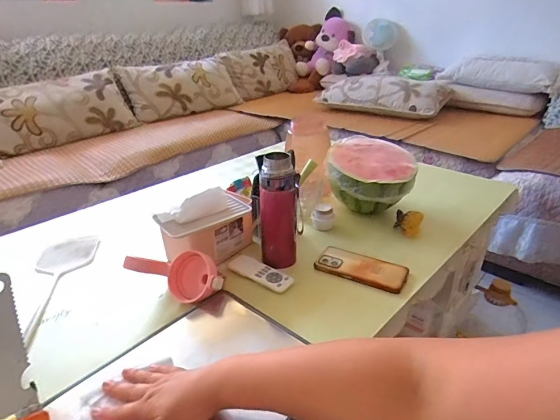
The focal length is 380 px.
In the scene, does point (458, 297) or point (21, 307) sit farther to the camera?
point (458, 297)

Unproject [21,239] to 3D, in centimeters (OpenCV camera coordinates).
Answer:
(-56.8, 6.5, 82.6)

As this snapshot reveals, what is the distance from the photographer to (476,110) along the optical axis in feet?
6.099

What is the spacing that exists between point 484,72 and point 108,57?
1.897 metres

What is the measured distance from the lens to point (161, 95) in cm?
194.5

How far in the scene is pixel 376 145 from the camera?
0.898 meters

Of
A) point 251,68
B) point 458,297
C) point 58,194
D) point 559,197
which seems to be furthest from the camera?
point 251,68

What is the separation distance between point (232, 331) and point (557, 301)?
119.5 cm

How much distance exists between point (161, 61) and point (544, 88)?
1.920m

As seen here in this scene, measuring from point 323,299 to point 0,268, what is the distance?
63.7 cm

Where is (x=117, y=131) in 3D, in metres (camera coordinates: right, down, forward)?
(-0.765, -0.368, 1.773)

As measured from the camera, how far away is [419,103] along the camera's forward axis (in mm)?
1744

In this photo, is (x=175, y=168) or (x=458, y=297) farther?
(x=175, y=168)

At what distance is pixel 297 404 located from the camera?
1.188 feet

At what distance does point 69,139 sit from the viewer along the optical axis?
1.633m

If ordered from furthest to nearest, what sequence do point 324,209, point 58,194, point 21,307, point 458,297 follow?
point 58,194
point 458,297
point 324,209
point 21,307

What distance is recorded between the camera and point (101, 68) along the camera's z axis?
194.4cm

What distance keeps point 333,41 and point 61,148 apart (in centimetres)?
176.8

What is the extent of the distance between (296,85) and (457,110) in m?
1.075

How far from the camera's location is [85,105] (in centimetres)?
169.6

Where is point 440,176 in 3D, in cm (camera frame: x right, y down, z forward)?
(47.1, -9.9, 110.1)

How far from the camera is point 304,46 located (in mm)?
2570

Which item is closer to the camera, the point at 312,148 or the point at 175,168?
the point at 312,148
